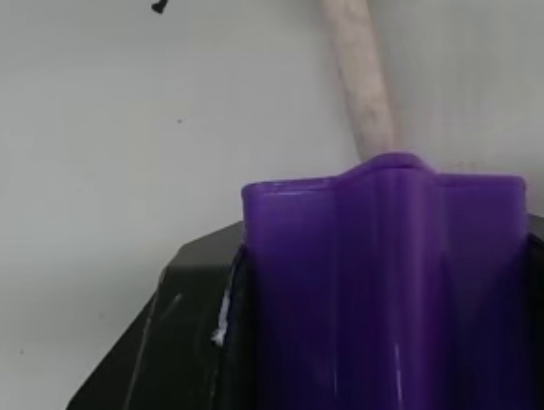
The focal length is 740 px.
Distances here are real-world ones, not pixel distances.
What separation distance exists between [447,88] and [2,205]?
6.6 cm

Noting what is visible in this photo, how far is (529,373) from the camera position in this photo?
7.9 cm

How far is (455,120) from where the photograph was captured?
10.2 cm

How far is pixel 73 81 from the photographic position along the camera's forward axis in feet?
0.360

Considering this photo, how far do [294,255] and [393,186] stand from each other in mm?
14

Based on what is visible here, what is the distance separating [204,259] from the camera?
0.261ft

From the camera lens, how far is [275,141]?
10.4 centimetres

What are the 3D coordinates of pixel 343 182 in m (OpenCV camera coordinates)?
(0.008, -0.003, 0.082)

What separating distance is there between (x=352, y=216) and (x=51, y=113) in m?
0.053

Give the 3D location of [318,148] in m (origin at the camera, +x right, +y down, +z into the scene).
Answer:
(0.007, -0.008, 0.103)

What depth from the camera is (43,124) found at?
0.358ft

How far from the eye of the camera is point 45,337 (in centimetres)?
10.3

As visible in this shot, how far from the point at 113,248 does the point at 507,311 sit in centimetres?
5.4

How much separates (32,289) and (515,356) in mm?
65

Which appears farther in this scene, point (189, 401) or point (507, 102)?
point (507, 102)

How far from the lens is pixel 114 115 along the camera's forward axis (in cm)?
10.8

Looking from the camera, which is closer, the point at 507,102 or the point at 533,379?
the point at 533,379

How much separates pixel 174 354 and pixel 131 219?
0.135 ft

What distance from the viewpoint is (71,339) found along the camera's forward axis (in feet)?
0.335

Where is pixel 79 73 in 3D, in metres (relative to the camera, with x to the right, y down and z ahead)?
(-0.029, -0.020, 0.110)

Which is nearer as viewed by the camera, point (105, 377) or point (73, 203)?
point (105, 377)
